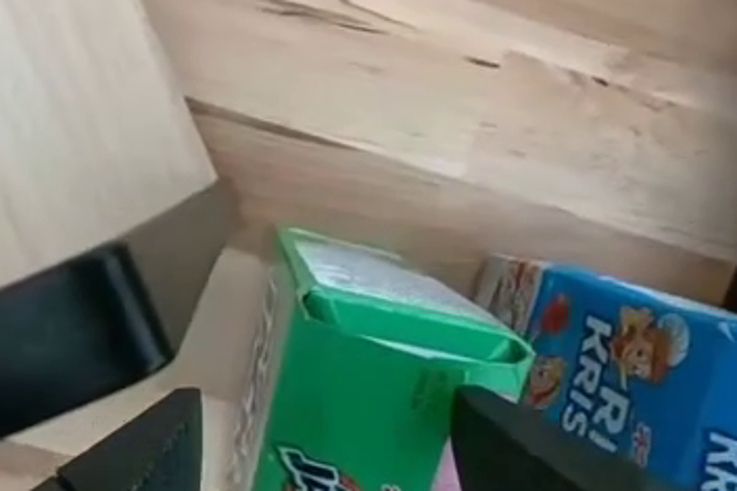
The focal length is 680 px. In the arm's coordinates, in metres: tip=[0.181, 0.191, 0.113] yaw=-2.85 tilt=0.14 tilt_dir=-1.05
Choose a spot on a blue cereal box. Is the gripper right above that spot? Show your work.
Blue cereal box: at (729, 423)
Where the gripper would land: (338, 406)
Offset right in the image ≈ 0.067 m
Offset up in the image ≈ -0.003 m
Image right, in the arm's axes = (cos(yaw), sin(yaw)) = (cos(-2.85), sin(-2.85)) = (-0.958, -0.287)
Image up, in the arm's axes = (-sin(yaw), cos(yaw)) = (0.287, -0.958)
Move = offset right × image right + offset up × image up = 0.067 × (-0.958, -0.287) + (-0.003) × (0.287, -0.958) = (-0.065, -0.016) m
New position = tip + move = (0.181, 0.191) + (-0.065, -0.016) = (0.116, 0.175) m
Distance to move = √((-0.065)² + (-0.016)²) = 0.067 m
Lined up (within 0.02 m)? 0.067 ≥ 0.02, so no
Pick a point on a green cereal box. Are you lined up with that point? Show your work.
Green cereal box: at (353, 466)
Where the gripper would land: (338, 406)
Offset right in the image ≈ 0.003 m
Offset up in the image ≈ -0.010 m
Image right, in the arm's axes = (cos(yaw), sin(yaw)) = (cos(-2.85), sin(-2.85)) = (-0.958, -0.287)
Image up, in the arm's axes = (-sin(yaw), cos(yaw)) = (0.287, -0.958)
Move = offset right × image right + offset up × image up = 0.003 × (-0.958, -0.287) + (-0.010) × (0.287, -0.958) = (-0.006, 0.009) m
New position = tip + move = (0.181, 0.191) + (-0.006, 0.009) = (0.175, 0.200) m
Distance to move = √((-0.006)² + 0.009²) = 0.011 m
Lined up (within 0.02 m)? 0.011 < 0.02, so yes
